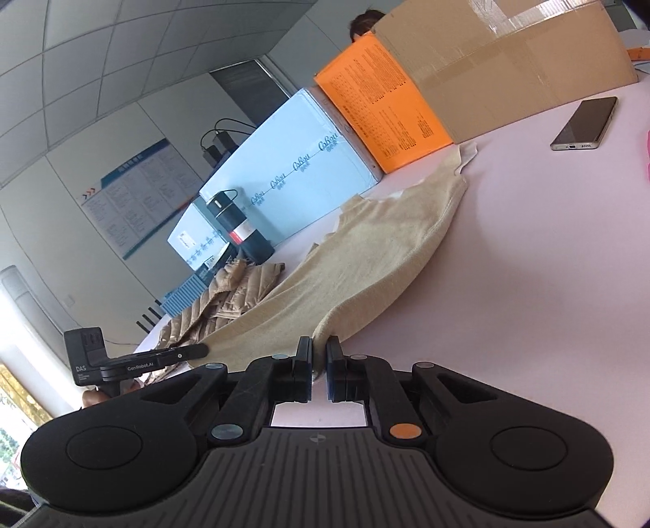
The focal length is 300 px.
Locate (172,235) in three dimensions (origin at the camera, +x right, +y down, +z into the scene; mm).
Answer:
(-618, -152, 1217)

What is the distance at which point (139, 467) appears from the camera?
1.58 inches

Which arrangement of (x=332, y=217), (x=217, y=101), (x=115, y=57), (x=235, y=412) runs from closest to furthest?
(x=235, y=412)
(x=332, y=217)
(x=115, y=57)
(x=217, y=101)

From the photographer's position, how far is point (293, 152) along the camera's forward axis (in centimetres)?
68.6

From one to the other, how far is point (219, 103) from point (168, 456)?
394.8 centimetres

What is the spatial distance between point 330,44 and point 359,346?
14.357ft

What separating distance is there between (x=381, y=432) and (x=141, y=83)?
343.4 centimetres

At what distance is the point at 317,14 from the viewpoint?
3.04 m

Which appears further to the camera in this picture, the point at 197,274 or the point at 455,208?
the point at 197,274

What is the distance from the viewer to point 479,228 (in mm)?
267

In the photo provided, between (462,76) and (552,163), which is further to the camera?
(462,76)

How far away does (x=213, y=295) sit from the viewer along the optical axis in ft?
2.10

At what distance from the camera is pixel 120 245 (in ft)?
7.46

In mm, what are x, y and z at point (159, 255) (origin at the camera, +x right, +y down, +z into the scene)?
(-1409, -137, 2511)

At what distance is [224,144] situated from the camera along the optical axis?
2.745 feet

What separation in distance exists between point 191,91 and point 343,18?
2190 millimetres

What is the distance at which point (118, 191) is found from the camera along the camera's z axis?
2315mm
